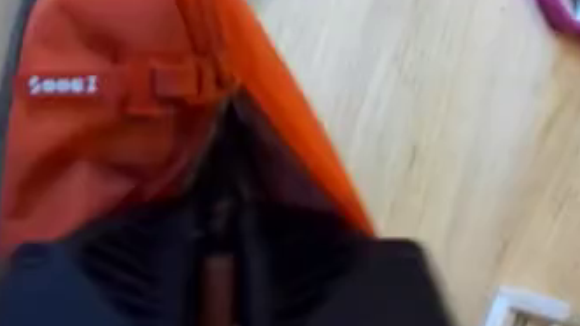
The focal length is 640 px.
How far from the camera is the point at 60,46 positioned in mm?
196

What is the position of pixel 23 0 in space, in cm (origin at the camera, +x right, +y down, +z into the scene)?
(-9.5, -5.8, 22.1)

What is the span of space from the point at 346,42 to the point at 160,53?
0.445 feet

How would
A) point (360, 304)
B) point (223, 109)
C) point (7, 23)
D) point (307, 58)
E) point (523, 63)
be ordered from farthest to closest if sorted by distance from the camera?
point (523, 63) → point (307, 58) → point (7, 23) → point (223, 109) → point (360, 304)

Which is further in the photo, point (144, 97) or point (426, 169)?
point (426, 169)

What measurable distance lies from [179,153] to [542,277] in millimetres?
289

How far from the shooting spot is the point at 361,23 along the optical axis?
0.31 metres

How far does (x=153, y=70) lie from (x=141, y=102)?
1.0 centimetres

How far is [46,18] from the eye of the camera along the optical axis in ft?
0.65

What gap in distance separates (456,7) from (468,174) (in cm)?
8.8

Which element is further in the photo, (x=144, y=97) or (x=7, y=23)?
(x=7, y=23)

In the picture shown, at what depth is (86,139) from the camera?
193mm

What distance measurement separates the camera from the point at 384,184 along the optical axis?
324 mm

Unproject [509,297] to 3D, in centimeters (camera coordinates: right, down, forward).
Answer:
(12.0, 7.4, 37.1)

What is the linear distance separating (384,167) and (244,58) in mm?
156

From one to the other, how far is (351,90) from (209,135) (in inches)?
5.34

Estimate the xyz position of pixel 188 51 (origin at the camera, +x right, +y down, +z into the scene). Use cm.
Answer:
(-3.0, -3.2, 18.4)

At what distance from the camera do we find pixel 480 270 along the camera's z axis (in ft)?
1.21

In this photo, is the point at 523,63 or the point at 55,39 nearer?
the point at 55,39

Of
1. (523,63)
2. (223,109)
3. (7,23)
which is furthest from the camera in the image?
(523,63)

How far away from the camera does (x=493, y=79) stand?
0.37 meters

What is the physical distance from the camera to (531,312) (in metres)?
0.36

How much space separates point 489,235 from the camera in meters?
0.37
